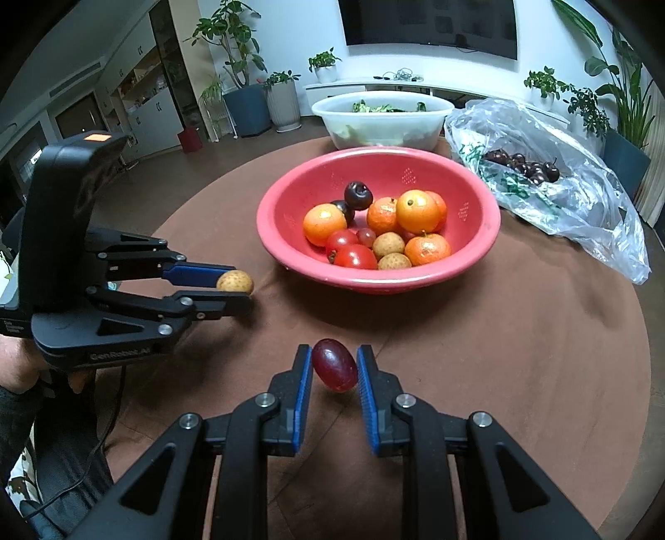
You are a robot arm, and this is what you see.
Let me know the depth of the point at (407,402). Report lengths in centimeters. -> 7.7 centimeters.
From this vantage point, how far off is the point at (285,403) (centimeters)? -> 8.0 centimeters.
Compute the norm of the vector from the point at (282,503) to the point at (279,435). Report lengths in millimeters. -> 93 millimeters.
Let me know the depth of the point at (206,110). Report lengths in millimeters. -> 2030 millimeters.
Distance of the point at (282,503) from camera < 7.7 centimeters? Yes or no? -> No.
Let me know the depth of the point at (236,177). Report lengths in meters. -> 0.387 meters.
